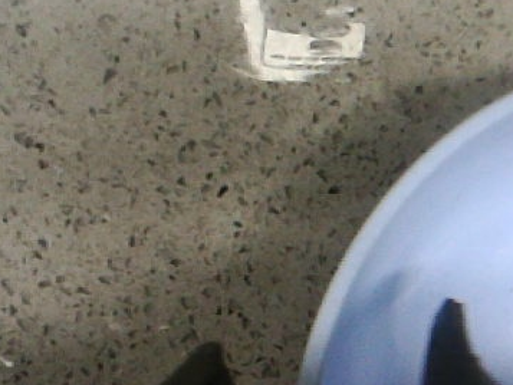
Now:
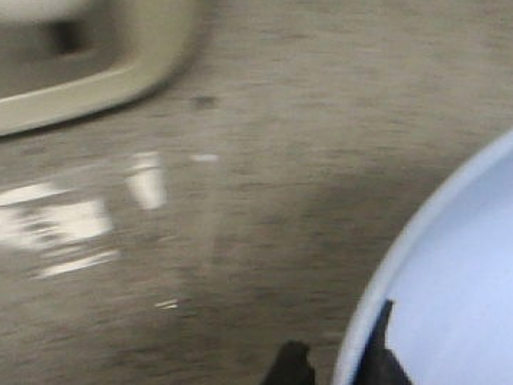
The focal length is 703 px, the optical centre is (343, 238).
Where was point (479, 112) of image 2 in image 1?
out of view
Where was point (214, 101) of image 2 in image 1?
out of view
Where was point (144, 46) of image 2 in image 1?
out of view
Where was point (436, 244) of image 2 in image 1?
moved
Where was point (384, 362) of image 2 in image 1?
on the gripper
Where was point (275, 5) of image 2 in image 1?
out of view
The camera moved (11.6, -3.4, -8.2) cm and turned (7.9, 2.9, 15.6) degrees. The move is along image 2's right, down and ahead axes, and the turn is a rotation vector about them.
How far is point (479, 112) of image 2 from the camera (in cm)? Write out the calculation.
Same point in image 1: out of view, so can't triangulate
Depth ≈ 30.9 cm
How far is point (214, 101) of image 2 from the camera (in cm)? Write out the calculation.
Same point in image 1: out of view, so can't triangulate
Depth ≈ 29.1 cm
